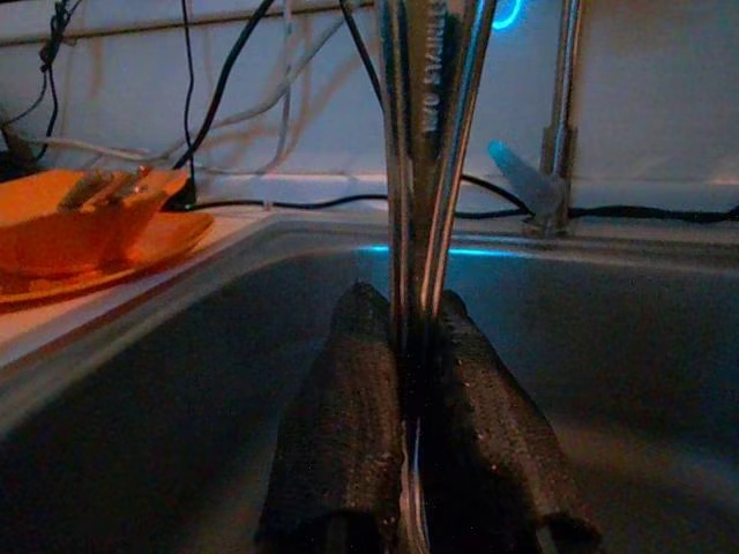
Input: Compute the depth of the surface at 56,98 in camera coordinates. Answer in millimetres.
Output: Depth: 584 mm.
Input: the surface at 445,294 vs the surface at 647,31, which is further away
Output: Looks like the surface at 647,31.
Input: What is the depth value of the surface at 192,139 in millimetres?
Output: About 514 mm from the camera.
